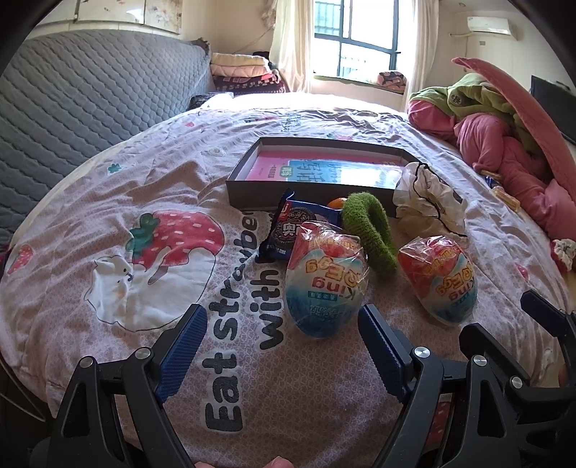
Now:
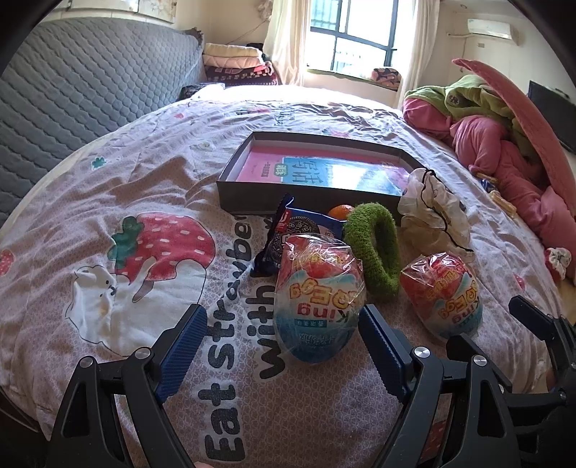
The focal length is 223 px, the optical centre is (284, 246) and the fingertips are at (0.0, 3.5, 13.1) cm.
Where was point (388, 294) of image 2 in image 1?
[388, 268]
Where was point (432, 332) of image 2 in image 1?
[429, 312]
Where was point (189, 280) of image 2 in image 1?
[200, 265]
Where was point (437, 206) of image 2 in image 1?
[431, 197]
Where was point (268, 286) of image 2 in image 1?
[271, 270]
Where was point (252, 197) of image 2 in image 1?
[258, 196]
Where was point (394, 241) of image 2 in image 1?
[387, 227]
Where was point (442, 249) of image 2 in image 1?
[435, 234]
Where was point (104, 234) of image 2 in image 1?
[122, 228]
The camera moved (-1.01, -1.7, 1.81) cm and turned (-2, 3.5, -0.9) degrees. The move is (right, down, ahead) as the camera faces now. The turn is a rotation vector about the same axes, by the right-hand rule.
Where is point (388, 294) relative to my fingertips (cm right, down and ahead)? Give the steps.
Match in image 1: (388, 268)
Lens distortion: too large to triangulate
Depth by eye ≈ 14.2 cm
Right of the camera ≈ 7.3 cm
Down from the camera ≈ 3.3 cm
Offset = (right, down, depth) − fingertips = (7.3, 3.3, 14.2) − (0.0, 3.5, 13.1) = (7.3, -0.2, 1.1) cm
Would the fingertips close on that exact spot? no
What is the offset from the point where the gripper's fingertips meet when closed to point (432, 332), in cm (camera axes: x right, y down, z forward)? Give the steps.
Match in image 1: (429, 312)
Lens distortion: too large to triangulate
Depth by eye ≈ 12.6 cm
Right of the camera ≈ 10.7 cm
Down from the camera ≈ 6.2 cm
Offset = (right, down, depth) − fingertips = (10.7, 6.2, 12.6) − (0.0, 3.5, 13.1) = (10.7, 2.7, -0.5) cm
Would the fingertips close on that exact spot? no
